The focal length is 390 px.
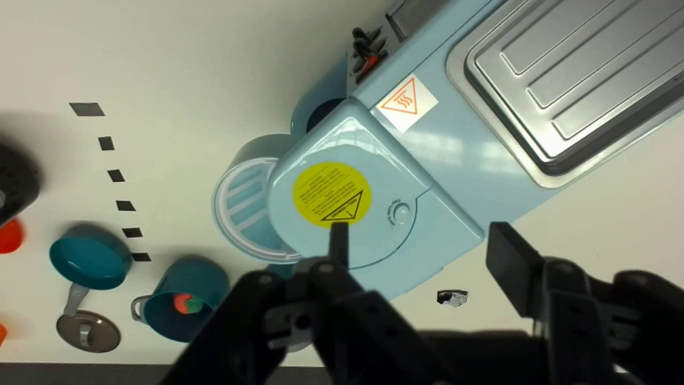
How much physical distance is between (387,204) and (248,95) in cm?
26.4

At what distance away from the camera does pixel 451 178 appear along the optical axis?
0.321 meters

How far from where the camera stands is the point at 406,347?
82 millimetres

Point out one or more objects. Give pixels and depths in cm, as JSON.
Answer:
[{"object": "grey metal tray", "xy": [588, 81], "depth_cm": 28.4}, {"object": "yellow round sticker", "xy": [332, 194], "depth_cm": 32.5}, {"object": "small round pale blue button", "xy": [402, 213], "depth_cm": 33.2}, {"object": "teal pot", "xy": [186, 305], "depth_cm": 63.0}]

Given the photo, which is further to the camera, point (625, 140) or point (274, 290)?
point (625, 140)

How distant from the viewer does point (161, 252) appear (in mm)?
635

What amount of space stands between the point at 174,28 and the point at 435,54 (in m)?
0.332

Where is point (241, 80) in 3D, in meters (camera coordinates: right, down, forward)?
(-0.127, -0.140, 0.484)

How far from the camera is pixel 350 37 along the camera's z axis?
0.456 metres

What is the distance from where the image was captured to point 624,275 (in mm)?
117

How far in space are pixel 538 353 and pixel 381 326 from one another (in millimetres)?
36

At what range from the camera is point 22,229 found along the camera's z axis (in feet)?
2.018

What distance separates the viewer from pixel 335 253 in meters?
0.137

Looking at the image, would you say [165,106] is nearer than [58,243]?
Yes

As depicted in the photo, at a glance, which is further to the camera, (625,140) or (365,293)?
(625,140)

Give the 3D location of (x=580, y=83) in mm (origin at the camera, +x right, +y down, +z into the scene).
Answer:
(171, -80, 285)

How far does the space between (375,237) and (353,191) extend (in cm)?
5.2

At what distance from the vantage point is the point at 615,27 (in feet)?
0.865
